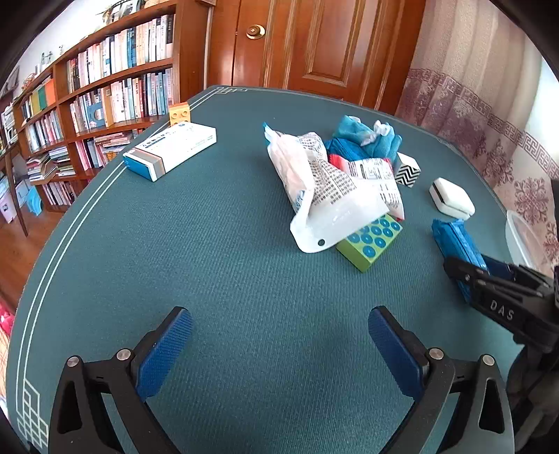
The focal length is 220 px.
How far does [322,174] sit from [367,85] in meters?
0.885

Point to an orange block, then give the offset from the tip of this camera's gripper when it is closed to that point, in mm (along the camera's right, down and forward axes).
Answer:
(180, 114), offset (-149, -229, 118)

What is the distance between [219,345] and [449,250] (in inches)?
8.49

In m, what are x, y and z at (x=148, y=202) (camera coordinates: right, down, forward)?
(-0.122, -0.040, 0.168)

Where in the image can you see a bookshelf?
(105, 87)

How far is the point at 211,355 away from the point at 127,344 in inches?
2.21

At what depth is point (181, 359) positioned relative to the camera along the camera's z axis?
0.099 meters

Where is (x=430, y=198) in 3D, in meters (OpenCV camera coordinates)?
(0.200, -0.063, 0.234)

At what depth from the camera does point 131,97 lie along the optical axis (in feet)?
1.934

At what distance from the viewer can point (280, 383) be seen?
0.100 metres

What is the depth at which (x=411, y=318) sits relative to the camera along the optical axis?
0.429ft

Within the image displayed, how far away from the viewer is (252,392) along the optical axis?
0.094 meters

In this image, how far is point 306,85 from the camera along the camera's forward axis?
2.317ft

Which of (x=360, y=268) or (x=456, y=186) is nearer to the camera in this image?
(x=360, y=268)

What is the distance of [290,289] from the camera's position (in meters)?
0.136

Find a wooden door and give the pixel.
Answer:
(314,45)

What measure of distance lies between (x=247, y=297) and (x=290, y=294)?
27 mm

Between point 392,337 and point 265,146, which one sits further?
point 265,146

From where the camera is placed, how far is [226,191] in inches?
7.32

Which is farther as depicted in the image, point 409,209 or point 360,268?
point 409,209
